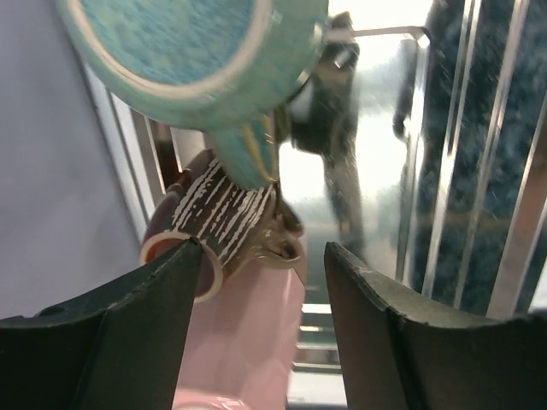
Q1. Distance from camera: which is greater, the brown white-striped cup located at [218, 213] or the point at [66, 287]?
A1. The point at [66, 287].

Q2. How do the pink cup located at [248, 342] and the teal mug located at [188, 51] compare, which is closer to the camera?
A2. The teal mug.

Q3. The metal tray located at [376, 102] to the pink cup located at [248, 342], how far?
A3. ~0.153 m.

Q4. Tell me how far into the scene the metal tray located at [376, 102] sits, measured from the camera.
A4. ~0.194 m.

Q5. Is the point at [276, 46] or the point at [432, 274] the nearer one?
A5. The point at [276, 46].

